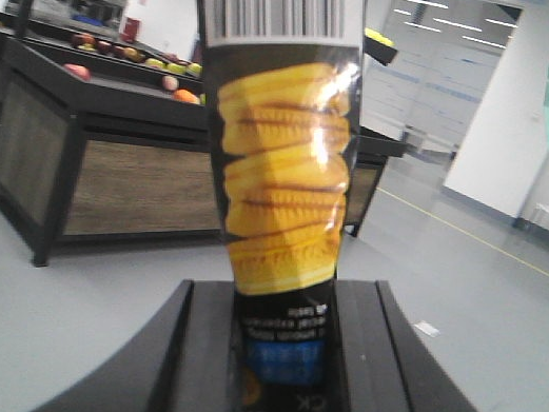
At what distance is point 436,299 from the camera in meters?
2.791

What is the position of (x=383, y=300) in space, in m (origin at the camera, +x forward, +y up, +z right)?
(0.102, -0.018, 0.021)

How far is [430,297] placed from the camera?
9.172 ft

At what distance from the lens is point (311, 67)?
0.281 ft

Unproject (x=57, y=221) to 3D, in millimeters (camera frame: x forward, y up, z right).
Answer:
(2151, -62, -874)

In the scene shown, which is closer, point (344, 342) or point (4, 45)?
point (344, 342)

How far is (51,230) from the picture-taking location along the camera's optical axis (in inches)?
84.62

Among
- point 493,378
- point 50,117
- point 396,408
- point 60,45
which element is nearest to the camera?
point 396,408

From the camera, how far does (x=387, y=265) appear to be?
9.946 feet

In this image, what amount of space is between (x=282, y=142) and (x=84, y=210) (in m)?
2.314

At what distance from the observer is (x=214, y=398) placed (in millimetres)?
80

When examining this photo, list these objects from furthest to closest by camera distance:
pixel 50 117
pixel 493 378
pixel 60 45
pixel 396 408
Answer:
pixel 60 45, pixel 493 378, pixel 50 117, pixel 396 408

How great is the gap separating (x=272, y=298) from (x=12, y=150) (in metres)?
2.470

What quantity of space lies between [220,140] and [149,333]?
35 mm

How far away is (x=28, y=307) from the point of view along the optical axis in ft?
6.254

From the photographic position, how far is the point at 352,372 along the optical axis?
0.082m

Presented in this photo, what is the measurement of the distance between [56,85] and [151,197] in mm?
660

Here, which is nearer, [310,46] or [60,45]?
[310,46]

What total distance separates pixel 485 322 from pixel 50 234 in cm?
212.3

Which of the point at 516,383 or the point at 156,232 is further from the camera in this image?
the point at 156,232

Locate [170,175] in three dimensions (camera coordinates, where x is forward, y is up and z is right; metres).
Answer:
(2.422, 0.141, -0.480)

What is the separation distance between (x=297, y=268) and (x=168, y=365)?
1.02 inches

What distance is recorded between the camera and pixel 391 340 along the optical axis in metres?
0.090
